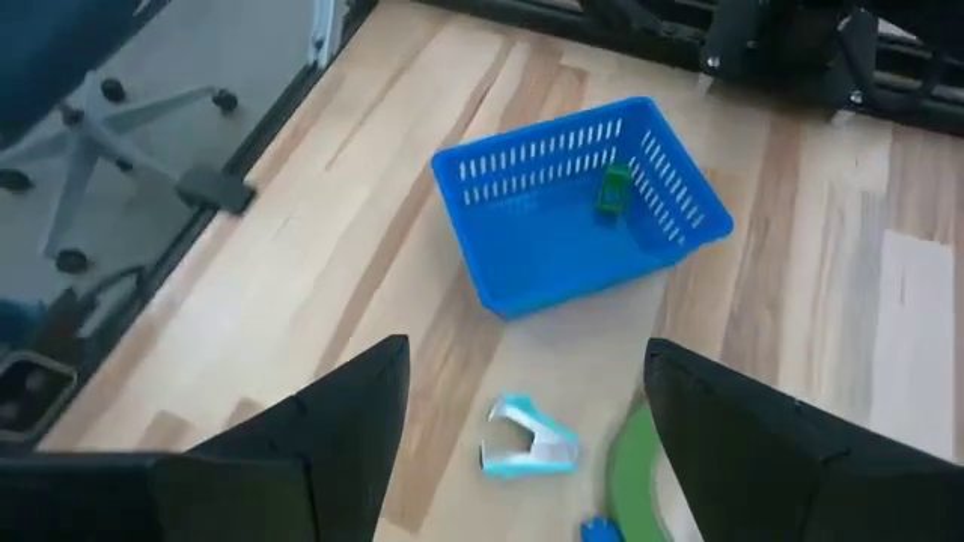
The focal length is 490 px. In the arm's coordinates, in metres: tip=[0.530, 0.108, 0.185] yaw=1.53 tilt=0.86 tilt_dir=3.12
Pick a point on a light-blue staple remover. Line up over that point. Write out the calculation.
Light-blue staple remover: pixel (530, 437)
Spot straight below the gripper: (512, 464)
Offset right in the image ≈ 0.011 m
Offset up in the image ≈ 0.015 m
Image right, in the arm's axes = (cos(yaw), sin(yaw)) = (cos(1.53), sin(1.53)) = (0.041, 0.999)
Image up, in the arm's axes = (-sin(yaw), cos(yaw)) = (-0.999, 0.041)
Move = offset right × image right + offset up × image up = 0.011 × (0.041, 0.999) + 0.015 × (-0.999, 0.041) = (-0.015, 0.012) m
New position = tip + move = (0.530, 0.108) + (-0.015, 0.012) = (0.515, 0.120) m
Length of the move = √((-0.015)² + 0.012²) = 0.019 m
Lined up already (within 0.02 m)? 0.019 < 0.02, so yes
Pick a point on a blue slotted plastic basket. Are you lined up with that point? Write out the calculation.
Blue slotted plastic basket: pixel (580, 204)
Spot straight below the gripper: (512, 464)
Offset right in the image ≈ 0.055 m
Offset up in the image ≈ 0.177 m
Image right, in the arm's axes = (cos(yaw), sin(yaw)) = (cos(1.53), sin(1.53)) = (0.041, 0.999)
Image up, in the arm's axes = (-sin(yaw), cos(yaw)) = (-0.999, 0.041)
Move = offset right × image right + offset up × image up = 0.055 × (0.041, 0.999) + 0.177 × (-0.999, 0.041) = (-0.175, 0.062) m
New position = tip + move = (0.530, 0.108) + (-0.175, 0.062) = (0.355, 0.170) m
Length of the move = √((-0.175)² + 0.062²) = 0.186 m
Lined up (within 0.02 m)? 0.186 ≥ 0.02, so no
